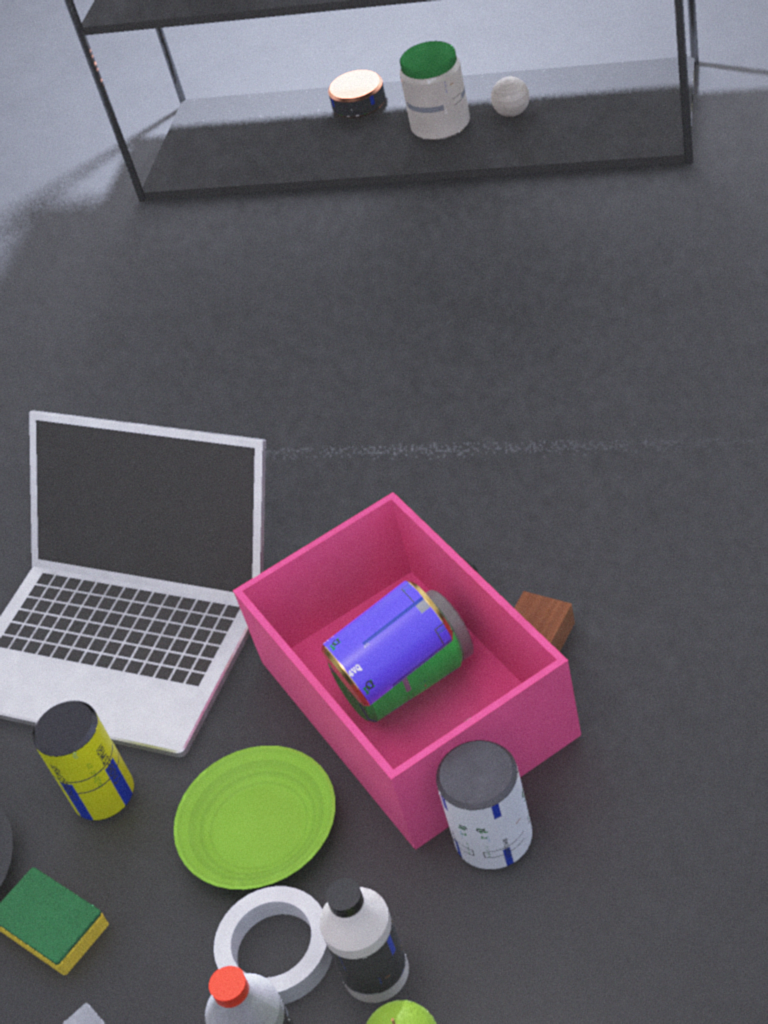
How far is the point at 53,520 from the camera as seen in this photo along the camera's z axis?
178.6 centimetres

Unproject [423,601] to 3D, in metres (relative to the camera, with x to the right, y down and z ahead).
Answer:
(0.037, 0.085, 1.452)

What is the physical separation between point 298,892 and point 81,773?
246 mm

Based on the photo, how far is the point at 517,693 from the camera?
1412mm

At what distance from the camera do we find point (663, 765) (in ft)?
4.819

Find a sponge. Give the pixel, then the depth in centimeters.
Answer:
(50, 920), 145.3 centimeters

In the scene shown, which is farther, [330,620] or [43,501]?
[43,501]

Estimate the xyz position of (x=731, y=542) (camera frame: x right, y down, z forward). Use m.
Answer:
(0.371, 0.033, 1.642)

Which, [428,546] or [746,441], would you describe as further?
[746,441]

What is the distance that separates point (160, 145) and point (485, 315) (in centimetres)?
73.8

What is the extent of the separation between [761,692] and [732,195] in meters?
0.822

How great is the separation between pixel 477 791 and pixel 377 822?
0.166 metres

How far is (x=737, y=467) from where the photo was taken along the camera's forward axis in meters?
1.715

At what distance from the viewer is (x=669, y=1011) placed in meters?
1.301

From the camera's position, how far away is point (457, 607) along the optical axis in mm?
1620

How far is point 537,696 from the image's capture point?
143.2 cm

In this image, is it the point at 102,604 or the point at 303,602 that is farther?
the point at 102,604

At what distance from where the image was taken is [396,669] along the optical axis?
145.0 cm
